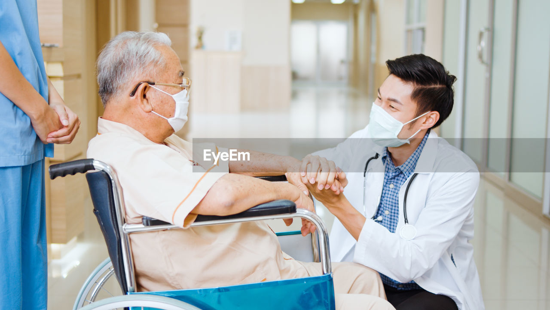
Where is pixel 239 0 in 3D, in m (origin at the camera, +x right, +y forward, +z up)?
(-0.73, 10.61, 3.18)

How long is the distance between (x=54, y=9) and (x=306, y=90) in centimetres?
1459

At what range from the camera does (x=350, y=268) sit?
147 cm

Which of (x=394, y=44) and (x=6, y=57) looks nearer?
(x=6, y=57)

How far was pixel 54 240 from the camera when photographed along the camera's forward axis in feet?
8.84

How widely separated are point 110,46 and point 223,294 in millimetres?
665

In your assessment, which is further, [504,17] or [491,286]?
[504,17]

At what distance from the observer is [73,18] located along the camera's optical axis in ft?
8.81

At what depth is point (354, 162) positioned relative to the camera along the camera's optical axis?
1.74 metres

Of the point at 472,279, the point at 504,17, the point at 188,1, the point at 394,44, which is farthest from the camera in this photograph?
the point at 394,44

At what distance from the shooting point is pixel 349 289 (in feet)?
4.76

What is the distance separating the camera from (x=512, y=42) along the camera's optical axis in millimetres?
3963

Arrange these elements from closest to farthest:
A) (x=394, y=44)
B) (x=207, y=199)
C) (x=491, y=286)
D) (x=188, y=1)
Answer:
(x=207, y=199) → (x=491, y=286) → (x=188, y=1) → (x=394, y=44)

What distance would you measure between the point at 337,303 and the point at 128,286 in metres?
0.49

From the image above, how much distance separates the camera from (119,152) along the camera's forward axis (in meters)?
1.16

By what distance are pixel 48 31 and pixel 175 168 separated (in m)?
1.74

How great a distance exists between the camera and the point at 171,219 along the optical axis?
1059 millimetres

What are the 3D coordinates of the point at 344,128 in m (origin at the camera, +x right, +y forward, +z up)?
(0.99, 7.34, 0.38)

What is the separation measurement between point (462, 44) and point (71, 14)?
4026 mm

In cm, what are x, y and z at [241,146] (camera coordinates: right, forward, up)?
(-37, 576, 10)

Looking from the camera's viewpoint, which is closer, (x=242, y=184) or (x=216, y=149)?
(x=242, y=184)

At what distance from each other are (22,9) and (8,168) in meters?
0.42

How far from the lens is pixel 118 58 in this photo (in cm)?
125
